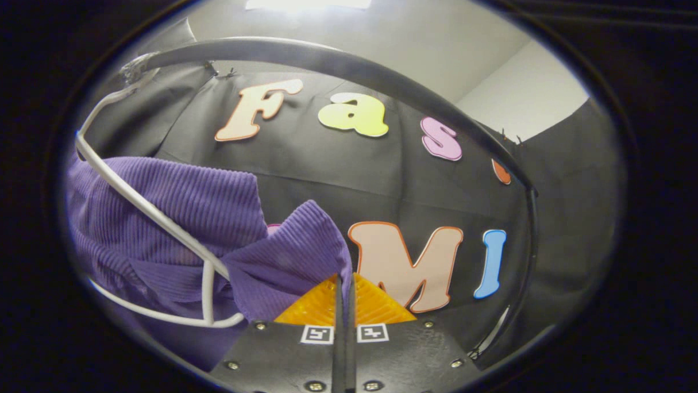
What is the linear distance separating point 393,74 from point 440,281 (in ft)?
1.74

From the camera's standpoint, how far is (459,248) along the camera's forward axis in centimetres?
45.2

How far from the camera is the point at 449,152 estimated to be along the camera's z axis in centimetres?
60.2

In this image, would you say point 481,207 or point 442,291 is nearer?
point 442,291

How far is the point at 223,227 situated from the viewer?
0.13m

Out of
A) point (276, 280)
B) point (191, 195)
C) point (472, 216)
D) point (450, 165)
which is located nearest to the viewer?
point (191, 195)

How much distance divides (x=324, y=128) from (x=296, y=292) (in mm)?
501

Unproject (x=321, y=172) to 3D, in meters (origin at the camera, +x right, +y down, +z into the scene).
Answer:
(-0.069, -0.068, 0.455)

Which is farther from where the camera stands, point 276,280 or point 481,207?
point 481,207

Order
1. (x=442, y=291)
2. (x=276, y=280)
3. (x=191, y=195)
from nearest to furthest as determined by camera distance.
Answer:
(x=191, y=195) → (x=276, y=280) → (x=442, y=291)

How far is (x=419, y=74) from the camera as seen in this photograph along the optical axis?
1.44m

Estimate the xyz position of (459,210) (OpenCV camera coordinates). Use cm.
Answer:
(34.7, 4.9, 50.1)

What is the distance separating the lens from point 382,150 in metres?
0.52

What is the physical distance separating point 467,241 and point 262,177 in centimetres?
62.7

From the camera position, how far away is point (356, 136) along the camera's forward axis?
1.729 ft

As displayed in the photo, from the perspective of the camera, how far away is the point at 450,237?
0.46 metres

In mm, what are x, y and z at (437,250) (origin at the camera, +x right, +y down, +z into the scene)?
(239, 165, 434)

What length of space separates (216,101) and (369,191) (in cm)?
71.5

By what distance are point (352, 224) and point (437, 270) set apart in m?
0.28

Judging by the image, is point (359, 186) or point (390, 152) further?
point (390, 152)

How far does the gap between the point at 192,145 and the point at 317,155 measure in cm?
42.9

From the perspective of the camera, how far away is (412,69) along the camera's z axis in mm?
1378

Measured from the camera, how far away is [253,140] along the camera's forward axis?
17.98 inches
